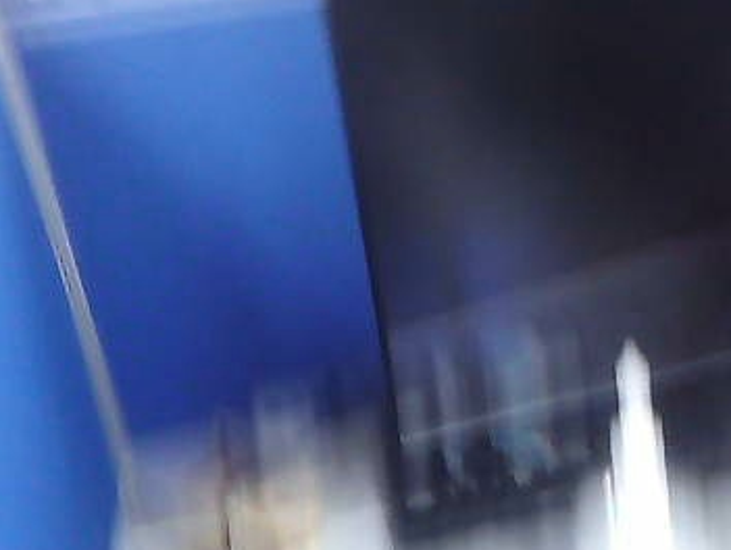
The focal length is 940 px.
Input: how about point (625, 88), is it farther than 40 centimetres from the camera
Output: Yep
